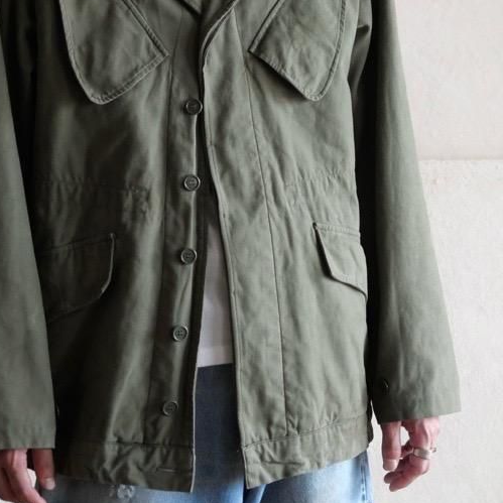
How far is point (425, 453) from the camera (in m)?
2.94
